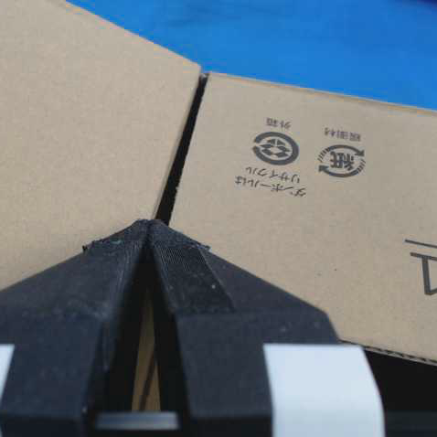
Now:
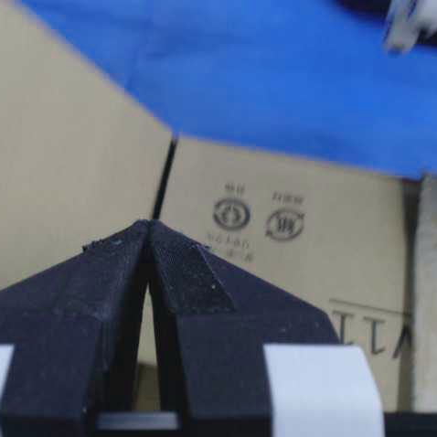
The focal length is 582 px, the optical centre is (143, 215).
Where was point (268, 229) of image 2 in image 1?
[321, 164]
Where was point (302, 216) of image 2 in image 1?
[361, 152]
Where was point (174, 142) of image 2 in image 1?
[204, 78]
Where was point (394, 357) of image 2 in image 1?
out of view
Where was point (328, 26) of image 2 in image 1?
out of view
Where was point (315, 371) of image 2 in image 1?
on the gripper
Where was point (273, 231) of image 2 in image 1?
[328, 166]
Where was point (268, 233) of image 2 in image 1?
[322, 168]
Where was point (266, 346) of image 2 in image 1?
on the gripper
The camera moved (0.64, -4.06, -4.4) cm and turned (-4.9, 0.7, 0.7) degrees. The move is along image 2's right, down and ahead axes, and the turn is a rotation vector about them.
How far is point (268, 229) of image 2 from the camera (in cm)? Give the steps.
In image 1: (321, 164)
Lens distortion: small
Corrected for the turn = (321, 164) rotated by (4.9, -0.7, -0.7) degrees = (314, 111)
Parallax in y = 111 - 229 = -118 px
Pixels from centre = 111 - 215 = -104 px
Depth = (focal length * move down - pixels from centre * move ahead) / parallax = (582 * (-4.06) - (-104) * (-4.4)) / (-118) = (-2362.92 - 457.6) / (-118) = -2820.52 / (-118) = 23.9 cm
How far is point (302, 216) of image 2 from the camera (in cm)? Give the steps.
In image 1: (361, 152)
Lens distortion: small
Corrected for the turn = (361, 152) rotated by (4.9, -0.7, -0.7) degrees = (355, 99)
Parallax in y = 99 - 216 = -117 px
Pixels from centre = 99 - 215 = -116 px
Depth = (focal length * move down - pixels from centre * move ahead) / parallax = (582 * (-4.06) - (-116) * (-4.4)) / (-117) = (-2362.92 - 510.4) / (-117) = -2873.32 / (-117) = 24.6 cm
